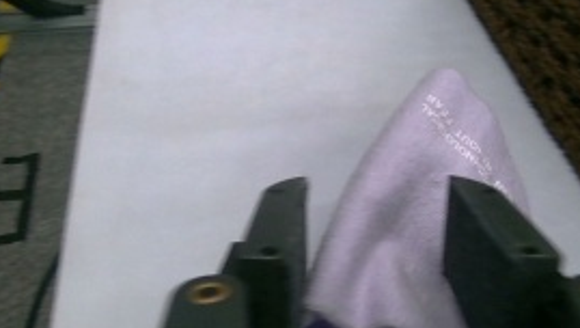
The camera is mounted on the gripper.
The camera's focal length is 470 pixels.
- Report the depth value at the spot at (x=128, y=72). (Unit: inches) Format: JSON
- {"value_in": 8}
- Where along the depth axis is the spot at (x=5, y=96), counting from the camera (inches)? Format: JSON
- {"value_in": 42}
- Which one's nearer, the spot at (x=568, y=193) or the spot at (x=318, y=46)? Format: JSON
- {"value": "spot at (x=568, y=193)"}
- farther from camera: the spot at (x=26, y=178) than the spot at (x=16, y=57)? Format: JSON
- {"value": false}
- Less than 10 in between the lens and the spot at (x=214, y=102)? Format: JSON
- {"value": true}
